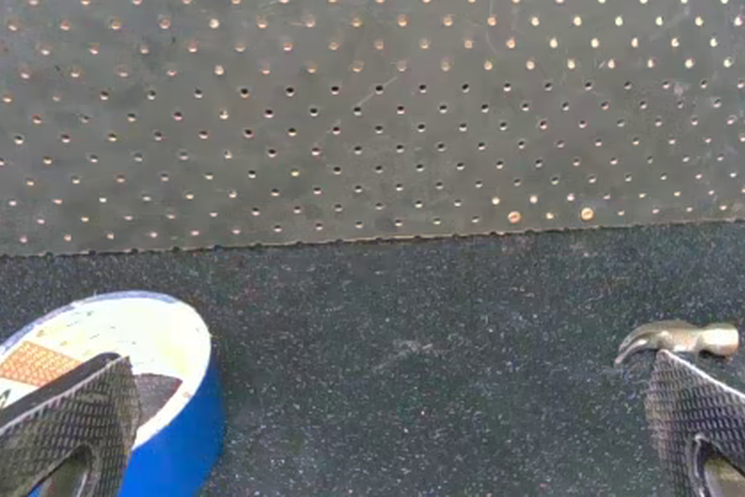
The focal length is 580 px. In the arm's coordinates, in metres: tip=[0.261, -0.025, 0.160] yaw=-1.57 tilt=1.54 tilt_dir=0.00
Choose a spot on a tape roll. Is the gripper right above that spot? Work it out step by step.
Tape roll: at (178, 435)
Spot straight below the gripper: below the picture
Offset right in the picture ≈ -0.079 m
Offset up in the picture ≈ 0.068 m
Picture right, in the arm's axes = (cos(yaw), sin(yaw)) = (cos(-1.57), sin(-1.57)) = (0.001, -1.000)
Picture up, in the arm's axes = (-sin(yaw), cos(yaw)) = (1.000, 0.001)
Move = offset right × picture right + offset up × picture up = -0.079 × (0.001, -1.000) + 0.068 × (1.000, 0.001) = (0.068, 0.079) m
Goal = tip + move = (0.261, -0.025) + (0.068, 0.079) = (0.329, 0.054) m
Distance to move = √(0.068² + 0.079²) = 0.104 m
Lined up (within 0.02 m)? 0.104 ≥ 0.02, so no
